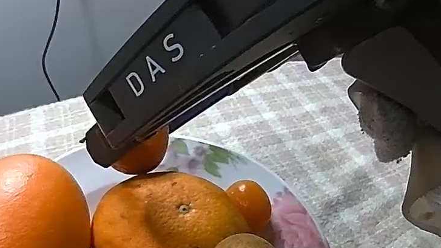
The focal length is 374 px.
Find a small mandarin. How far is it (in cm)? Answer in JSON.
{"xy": [144, 157], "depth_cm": 16.6}
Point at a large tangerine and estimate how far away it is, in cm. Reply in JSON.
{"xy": [159, 232], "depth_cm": 14.3}
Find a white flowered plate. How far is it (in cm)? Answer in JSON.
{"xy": [314, 243], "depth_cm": 18.9}
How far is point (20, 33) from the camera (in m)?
0.387
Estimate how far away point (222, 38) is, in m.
0.070
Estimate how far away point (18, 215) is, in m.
0.117
